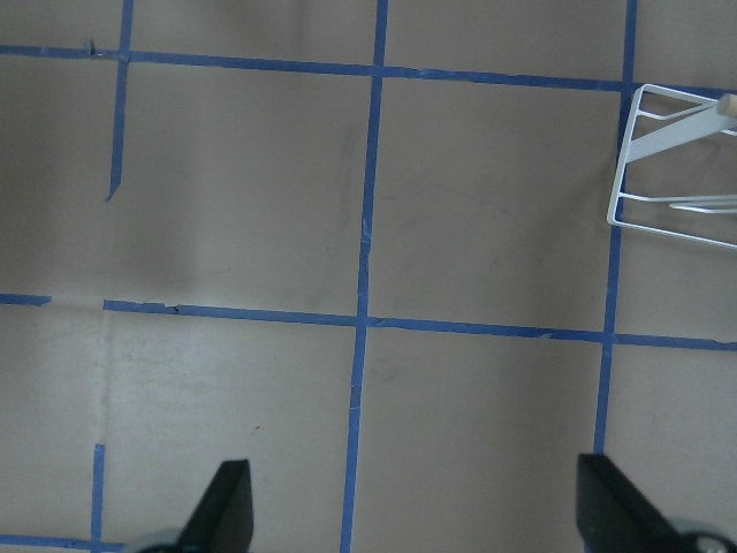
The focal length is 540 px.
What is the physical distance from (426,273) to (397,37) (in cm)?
22.6

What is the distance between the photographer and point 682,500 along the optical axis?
51.9cm

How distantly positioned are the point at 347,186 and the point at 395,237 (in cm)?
6.8

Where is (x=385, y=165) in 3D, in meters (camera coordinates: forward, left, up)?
(0.513, -0.014, 0.107)

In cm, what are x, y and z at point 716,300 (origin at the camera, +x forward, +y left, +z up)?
(51.3, -33.2, -2.3)

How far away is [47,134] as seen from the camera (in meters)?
0.514

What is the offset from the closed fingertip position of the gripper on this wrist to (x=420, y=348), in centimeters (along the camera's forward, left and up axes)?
(35.7, -3.6, -1.2)

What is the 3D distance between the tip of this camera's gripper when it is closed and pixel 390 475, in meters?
0.385

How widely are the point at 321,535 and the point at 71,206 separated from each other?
400 mm

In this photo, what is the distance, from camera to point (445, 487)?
20.49 inches

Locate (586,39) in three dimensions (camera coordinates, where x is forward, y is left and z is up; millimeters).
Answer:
(508, -205, 225)

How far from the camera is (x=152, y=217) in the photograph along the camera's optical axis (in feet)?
1.693

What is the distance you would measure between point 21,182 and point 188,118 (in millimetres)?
174

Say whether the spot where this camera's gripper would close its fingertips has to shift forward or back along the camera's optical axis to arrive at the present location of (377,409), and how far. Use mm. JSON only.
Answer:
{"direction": "forward", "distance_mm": 359}

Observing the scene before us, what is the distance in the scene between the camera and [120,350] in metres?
0.520

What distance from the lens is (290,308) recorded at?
20.36 inches

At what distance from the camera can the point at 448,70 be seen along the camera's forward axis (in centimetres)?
51.0

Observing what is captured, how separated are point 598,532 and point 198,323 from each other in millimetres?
447

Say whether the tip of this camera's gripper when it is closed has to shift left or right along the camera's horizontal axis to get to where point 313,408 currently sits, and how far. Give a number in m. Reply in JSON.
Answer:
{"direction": "left", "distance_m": 0.067}

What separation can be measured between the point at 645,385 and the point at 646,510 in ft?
1.494

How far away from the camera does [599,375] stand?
0.516 m

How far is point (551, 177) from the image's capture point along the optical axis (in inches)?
20.14
